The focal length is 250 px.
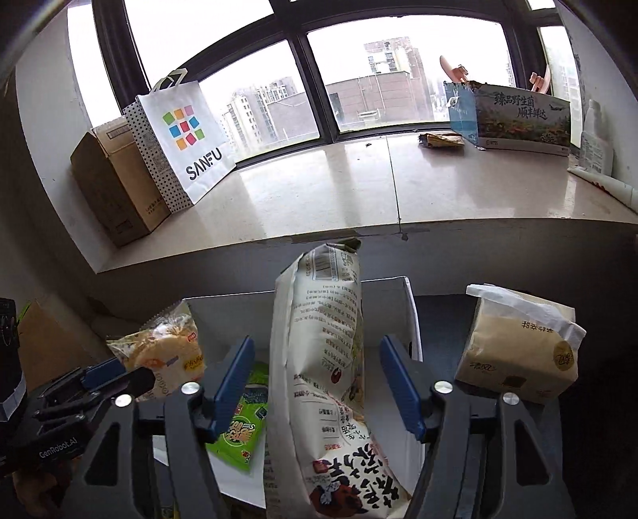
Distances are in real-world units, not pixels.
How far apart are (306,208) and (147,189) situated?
0.55m

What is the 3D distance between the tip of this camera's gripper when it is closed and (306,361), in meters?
0.02

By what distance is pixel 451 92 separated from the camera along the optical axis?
1.413ft

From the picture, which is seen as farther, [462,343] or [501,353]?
[462,343]

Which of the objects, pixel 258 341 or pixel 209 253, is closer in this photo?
pixel 258 341

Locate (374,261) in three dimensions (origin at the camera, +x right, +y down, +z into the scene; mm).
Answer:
(78, -19, 312)

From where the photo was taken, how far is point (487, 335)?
7.24 inches

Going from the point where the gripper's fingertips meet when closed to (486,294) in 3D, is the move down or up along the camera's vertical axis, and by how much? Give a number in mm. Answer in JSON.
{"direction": "up", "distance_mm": 21}

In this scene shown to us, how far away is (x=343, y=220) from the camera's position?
30.9 cm

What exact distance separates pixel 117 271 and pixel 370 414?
0.69 meters

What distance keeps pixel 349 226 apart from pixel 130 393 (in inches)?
10.98

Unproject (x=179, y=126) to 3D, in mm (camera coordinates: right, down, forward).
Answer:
(-416, -462, 569)

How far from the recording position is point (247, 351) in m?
0.11

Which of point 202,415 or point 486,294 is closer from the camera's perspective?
point 202,415

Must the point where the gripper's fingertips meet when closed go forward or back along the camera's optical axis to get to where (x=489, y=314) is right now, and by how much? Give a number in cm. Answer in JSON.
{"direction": "forward", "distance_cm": 6.7}

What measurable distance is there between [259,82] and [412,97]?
0.50 metres

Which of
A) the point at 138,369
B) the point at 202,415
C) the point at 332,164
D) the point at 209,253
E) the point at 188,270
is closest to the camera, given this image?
the point at 202,415

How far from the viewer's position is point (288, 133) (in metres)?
0.75

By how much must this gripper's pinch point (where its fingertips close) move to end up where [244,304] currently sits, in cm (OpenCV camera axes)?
(-8.4, -0.3, 15.3)

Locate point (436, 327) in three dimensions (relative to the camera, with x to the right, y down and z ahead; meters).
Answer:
(0.162, 0.069, 0.293)

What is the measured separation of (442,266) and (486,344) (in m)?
0.13

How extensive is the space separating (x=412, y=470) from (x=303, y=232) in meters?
0.31

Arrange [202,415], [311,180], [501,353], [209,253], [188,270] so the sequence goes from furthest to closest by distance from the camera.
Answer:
[311,180] → [188,270] → [209,253] → [501,353] → [202,415]

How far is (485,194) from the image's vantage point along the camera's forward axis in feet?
0.87

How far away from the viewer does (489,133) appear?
36.2cm

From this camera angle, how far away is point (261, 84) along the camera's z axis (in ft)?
2.06

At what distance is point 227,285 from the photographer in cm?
42.0
